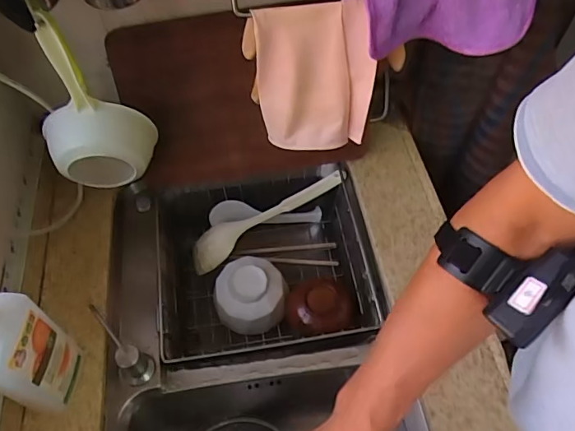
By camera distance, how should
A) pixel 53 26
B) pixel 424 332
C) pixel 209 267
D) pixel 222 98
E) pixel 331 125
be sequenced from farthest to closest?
pixel 209 267 > pixel 222 98 > pixel 331 125 > pixel 53 26 > pixel 424 332

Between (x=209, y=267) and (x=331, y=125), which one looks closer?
(x=331, y=125)

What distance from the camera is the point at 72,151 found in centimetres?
59.1

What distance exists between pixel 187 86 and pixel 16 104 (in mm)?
268

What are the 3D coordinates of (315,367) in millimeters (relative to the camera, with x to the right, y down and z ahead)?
(36, 199, 630)

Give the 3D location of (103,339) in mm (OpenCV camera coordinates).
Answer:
(-243, 163, 618)

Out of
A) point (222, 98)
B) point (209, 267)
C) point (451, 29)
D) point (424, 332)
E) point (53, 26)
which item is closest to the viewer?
point (424, 332)

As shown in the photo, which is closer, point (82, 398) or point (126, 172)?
point (82, 398)

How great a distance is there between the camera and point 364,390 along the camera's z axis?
405mm

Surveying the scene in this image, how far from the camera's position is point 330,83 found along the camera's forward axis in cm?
58.9

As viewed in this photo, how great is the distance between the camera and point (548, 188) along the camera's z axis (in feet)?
1.03

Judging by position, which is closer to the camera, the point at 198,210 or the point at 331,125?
the point at 331,125

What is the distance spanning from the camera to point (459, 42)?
0.55 m

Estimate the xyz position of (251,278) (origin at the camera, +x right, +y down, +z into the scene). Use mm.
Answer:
(-57, 97, 738)

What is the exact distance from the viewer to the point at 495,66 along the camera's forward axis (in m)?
0.66

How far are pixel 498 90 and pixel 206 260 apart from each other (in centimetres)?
51.1

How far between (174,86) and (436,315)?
0.50m

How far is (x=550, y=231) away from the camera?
1.156 feet

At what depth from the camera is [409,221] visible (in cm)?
71.8

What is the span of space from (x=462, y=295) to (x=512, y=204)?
0.08 m

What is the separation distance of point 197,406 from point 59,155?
1.262 ft

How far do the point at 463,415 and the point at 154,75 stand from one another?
59.4cm

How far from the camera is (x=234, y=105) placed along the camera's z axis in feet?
2.35
